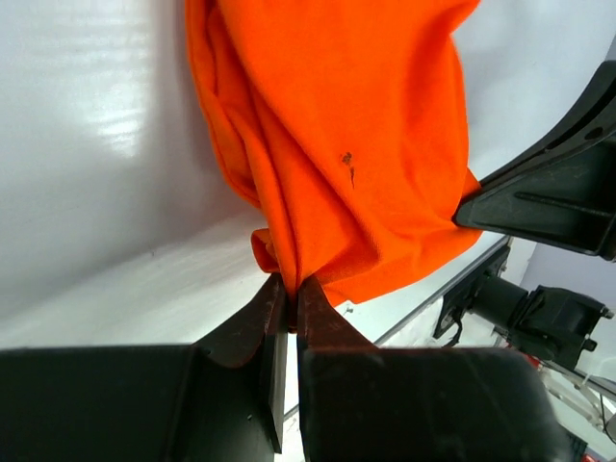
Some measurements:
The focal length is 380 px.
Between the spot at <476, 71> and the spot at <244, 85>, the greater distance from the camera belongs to the spot at <476, 71>.
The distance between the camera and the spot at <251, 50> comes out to 0.129m.
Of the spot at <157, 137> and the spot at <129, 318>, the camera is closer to the spot at <157, 137>.
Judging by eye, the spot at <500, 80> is 0.318m from the camera.
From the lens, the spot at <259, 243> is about 0.155m away.
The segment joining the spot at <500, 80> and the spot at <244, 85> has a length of 0.272m.
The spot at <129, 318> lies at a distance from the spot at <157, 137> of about 0.078m.
